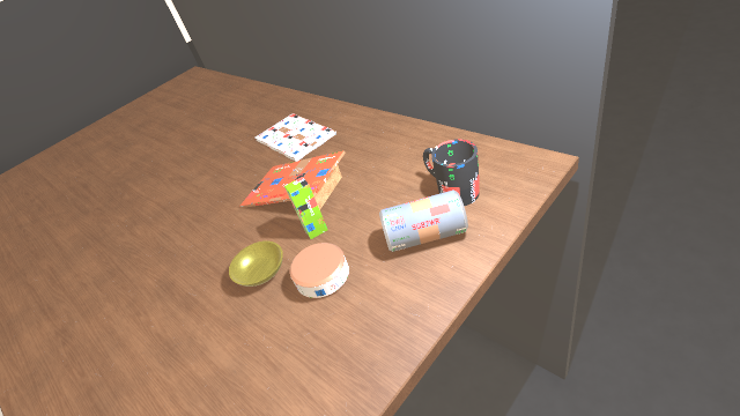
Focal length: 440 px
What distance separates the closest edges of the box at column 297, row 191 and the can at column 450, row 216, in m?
0.104
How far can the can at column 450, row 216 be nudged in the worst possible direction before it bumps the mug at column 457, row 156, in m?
0.012
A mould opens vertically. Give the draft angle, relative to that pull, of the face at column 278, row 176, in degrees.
75
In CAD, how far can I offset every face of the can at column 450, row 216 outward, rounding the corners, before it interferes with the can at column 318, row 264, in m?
0.067
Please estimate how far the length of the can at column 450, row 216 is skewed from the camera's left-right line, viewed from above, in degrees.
8
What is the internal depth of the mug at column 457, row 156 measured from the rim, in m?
0.083
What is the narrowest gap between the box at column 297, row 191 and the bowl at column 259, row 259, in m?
0.051
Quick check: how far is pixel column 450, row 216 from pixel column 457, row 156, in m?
0.139
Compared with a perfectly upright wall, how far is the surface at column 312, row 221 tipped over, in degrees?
0
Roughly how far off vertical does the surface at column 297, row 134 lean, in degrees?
90
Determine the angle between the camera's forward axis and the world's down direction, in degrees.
50
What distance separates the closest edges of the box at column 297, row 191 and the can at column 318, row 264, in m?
0.047
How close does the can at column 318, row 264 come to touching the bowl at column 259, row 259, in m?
0.022
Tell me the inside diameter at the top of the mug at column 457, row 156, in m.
0.061
